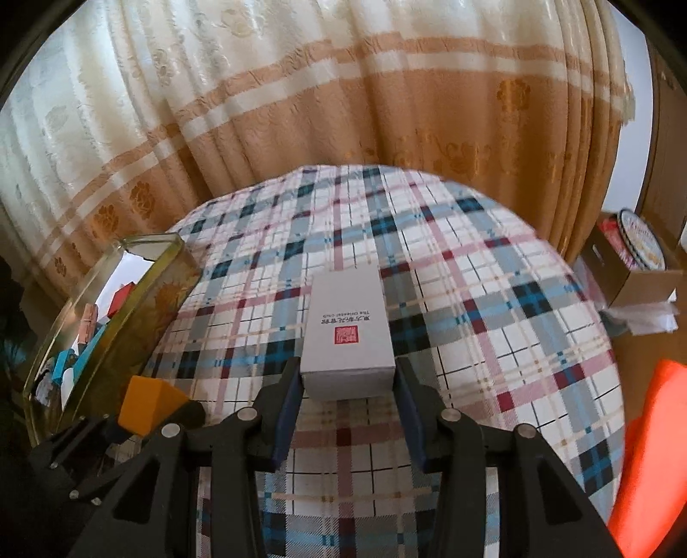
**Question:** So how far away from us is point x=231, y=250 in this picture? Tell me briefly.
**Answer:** 26.3 cm or so.

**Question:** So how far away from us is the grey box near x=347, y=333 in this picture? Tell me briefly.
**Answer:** Its depth is about 12.0 cm.

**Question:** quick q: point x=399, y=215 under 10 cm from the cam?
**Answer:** no

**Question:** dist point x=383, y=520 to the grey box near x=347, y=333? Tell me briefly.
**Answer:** It comes to 9.2 cm.

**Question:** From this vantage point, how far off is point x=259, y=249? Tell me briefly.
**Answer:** Approximately 24.9 cm.

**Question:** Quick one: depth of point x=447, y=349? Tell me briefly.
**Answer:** Depth: 13.3 cm.

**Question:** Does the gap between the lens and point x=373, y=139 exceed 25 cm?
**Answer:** yes

